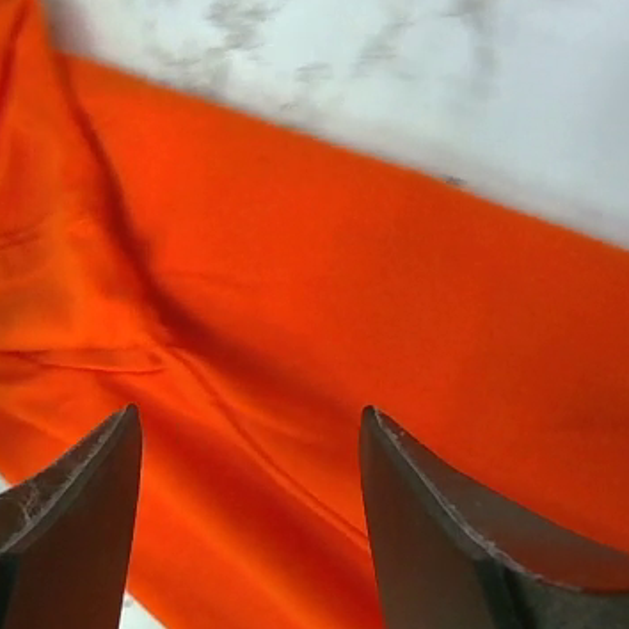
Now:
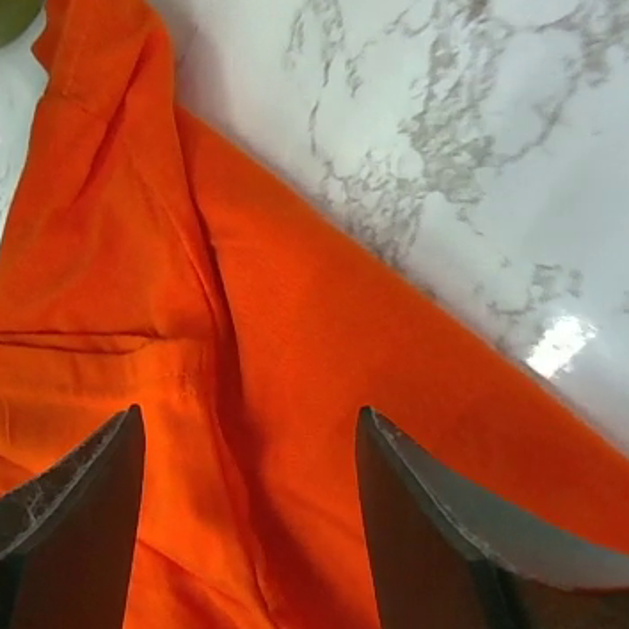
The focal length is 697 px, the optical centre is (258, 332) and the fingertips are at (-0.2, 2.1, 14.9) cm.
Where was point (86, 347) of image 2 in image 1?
[11, 242]
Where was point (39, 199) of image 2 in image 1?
out of view
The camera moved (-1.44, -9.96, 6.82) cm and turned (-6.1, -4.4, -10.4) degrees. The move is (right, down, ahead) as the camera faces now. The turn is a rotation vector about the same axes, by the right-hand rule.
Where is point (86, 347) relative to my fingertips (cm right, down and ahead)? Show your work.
In image 1: (11, 242)
Lens distortion: small
Corrected for the turn = (11, 242) rotated by (6.1, 4.4, 10.4) degrees = (91, 130)
Disparity in y = 130 - 347 = -217 px
Pixels from centre = 130 - 332 = -202 px
Depth = (focal length * move down - pixels from centre * move ahead) / disparity = (697 * (-9.96) - (-202) * 6.82) / (-217) = (-6942.12 - (-1377.64)) / (-217) = -5564.48 / (-217) = 25.6 cm
Right of the camera = (x - centre x) * depth / focal length = (86 - 258) * 25.6 / 697 = -6.3 cm
Down from the camera = (y - centre y) * depth / focal length = (347 - 332) * 25.6 / 697 = 0.6 cm
From the fingertips = (right, down, depth) - fingertips = (-6.3, 0.6, 25.6) - (-0.2, 2.1, 14.9) = (-6.1, -1.5, 10.7) cm
Between the fingers? no
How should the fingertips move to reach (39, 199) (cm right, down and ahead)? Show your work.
In image 1: out of view, so can't triangulate
Depth by eye ≈ 25.0 cm
Right of the camera = (x - centre x) * depth / focal length = (39 - 258) * 25.0 / 697 = -7.9 cm
Down from the camera = (y - centre y) * depth / focal length = (199 - 332) * 25.0 / 697 = -4.8 cm
From the fingertips = (right, down, depth) - fingertips = (-7.9, -4.8, 25.0) - (-0.2, 2.1, 14.9) = (-7.7, -6.9, 10.1) cm
Between the fingers? no
